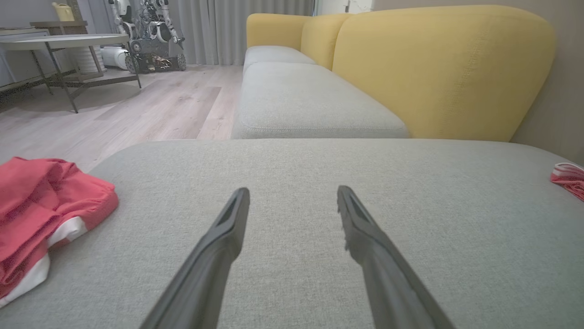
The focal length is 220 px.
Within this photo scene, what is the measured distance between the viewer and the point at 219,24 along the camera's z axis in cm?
309.9

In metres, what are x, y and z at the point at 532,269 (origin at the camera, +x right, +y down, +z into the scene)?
(0.270, 0.107, 0.233)

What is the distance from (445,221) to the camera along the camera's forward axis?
0.28 m

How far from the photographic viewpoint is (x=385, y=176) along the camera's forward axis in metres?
0.35

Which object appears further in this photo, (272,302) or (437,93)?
(437,93)

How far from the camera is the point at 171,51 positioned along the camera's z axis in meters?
2.84

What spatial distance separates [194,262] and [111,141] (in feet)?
4.90

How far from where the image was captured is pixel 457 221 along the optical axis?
0.925 feet

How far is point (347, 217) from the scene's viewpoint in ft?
0.29

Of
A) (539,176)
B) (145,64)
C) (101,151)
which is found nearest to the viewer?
(539,176)

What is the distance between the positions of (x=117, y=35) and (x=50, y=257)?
2205 millimetres

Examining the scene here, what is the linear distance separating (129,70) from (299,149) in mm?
3125

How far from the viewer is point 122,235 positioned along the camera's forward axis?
24.7 centimetres

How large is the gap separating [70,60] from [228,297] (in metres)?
3.54

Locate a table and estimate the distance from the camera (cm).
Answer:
(54, 44), 129.9 cm

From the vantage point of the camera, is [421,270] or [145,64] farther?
[145,64]

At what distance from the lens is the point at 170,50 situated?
2824 millimetres

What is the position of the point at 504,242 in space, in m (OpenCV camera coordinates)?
(0.258, 0.083, 0.259)
